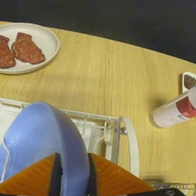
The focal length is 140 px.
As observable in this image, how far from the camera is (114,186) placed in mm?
85

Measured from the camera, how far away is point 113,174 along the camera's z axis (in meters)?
0.10

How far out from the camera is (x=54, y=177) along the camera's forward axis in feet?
0.29

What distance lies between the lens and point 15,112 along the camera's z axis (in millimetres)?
240

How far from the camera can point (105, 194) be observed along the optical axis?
0.07 metres
